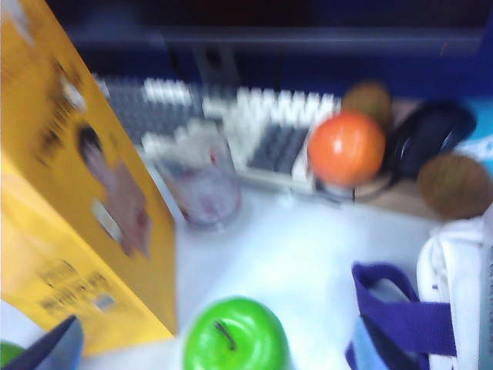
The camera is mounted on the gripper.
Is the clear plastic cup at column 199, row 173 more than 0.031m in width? yes
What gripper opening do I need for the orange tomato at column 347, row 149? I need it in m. about 0.073m
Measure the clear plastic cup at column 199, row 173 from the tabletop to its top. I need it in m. about 0.088m
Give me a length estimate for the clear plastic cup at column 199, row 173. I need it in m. about 0.106m
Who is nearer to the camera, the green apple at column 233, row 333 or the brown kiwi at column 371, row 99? the green apple
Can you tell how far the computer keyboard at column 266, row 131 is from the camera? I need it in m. about 0.438m
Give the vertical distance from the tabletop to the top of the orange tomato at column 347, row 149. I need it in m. about 0.101m
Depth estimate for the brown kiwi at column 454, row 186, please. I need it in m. about 0.287m
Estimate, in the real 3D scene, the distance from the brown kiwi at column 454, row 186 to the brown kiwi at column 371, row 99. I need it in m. about 0.146m
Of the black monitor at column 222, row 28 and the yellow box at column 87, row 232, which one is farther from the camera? the black monitor
